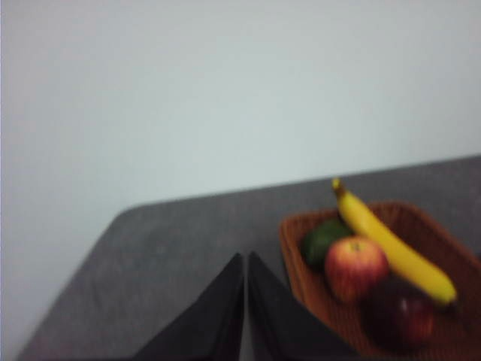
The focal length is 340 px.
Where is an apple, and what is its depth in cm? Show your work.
Position in the image: (355, 268)
Endpoints: (330, 285), (377, 245)
Size in pixels = sqrt((377 - 330)^2 + (285 - 245)^2) = 62 px
True size: about 6.7 cm
Depth = focal length * true size / size in pixels = 340 * 6.7 / 62 = 36.7 cm
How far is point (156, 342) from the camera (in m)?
0.072
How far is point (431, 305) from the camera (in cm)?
30.3
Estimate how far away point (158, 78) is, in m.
0.660
